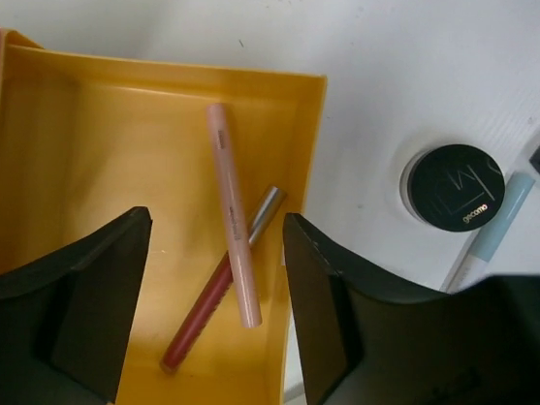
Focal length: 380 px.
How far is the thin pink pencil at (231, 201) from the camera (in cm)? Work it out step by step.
Real span ≈ 13.4 cm
Edges: (216, 103), (251, 326)
Span in the image = √((251 - 216)² + (326 - 103)²) = 226 px
Depth = focal length × real span / span in the image = 380 × 13.4 / 226 = 22.5 cm
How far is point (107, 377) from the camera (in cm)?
10.4
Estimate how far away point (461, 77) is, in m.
0.288
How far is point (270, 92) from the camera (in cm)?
22.0
